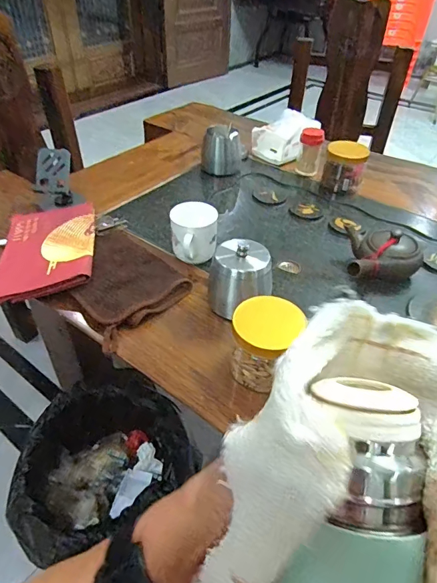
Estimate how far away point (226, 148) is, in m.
0.873
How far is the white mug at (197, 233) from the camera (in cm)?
65.1
